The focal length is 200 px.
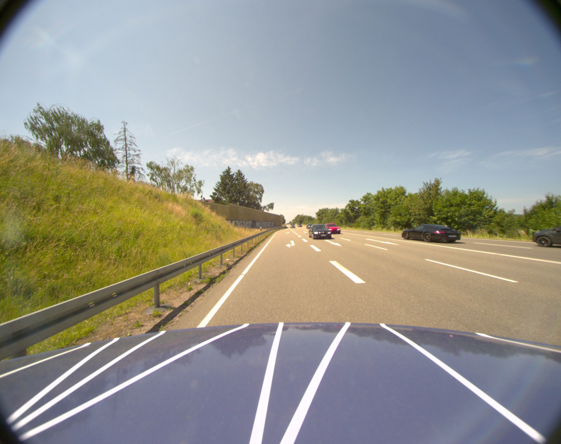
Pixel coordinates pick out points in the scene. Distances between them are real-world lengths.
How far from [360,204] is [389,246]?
42599mm

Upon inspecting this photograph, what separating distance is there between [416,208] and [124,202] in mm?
34132

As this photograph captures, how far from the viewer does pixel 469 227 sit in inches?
931

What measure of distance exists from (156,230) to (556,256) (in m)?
18.6

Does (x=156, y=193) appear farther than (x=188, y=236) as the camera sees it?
Yes

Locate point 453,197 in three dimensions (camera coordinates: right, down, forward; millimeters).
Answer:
(21609, -3357, 24745)

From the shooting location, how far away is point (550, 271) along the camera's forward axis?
6.06 meters

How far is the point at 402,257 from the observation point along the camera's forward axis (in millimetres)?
9130

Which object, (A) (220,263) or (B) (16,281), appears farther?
(A) (220,263)

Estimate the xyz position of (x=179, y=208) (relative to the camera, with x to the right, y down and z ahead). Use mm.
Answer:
(-8490, -1302, 16324)

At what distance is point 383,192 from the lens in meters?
41.3

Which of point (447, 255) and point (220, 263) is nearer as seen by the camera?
point (220, 263)

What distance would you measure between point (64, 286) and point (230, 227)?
1919 cm

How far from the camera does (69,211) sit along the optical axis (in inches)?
293

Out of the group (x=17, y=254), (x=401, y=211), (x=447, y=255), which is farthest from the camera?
(x=401, y=211)

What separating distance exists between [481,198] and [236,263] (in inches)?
1171

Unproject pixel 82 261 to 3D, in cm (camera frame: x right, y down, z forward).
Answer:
(-592, 111, 585)

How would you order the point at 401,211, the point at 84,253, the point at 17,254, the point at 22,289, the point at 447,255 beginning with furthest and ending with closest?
the point at 401,211 > the point at 447,255 > the point at 84,253 > the point at 17,254 > the point at 22,289

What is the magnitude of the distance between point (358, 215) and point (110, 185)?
61071mm

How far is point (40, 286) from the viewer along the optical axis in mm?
4411

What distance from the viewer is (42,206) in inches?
226

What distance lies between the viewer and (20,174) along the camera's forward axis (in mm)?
7062

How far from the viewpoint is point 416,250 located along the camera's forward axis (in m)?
11.0
